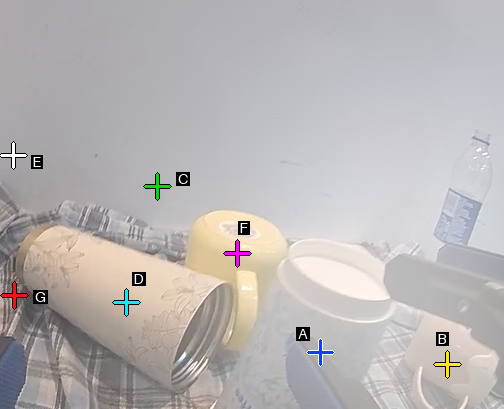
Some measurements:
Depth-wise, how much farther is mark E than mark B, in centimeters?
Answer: 9.9 centimeters
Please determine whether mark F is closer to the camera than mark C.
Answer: yes
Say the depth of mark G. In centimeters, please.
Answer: 26.3 centimeters
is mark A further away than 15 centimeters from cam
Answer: no
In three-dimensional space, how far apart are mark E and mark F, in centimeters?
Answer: 29.9 centimeters
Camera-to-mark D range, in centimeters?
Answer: 22.4 centimeters
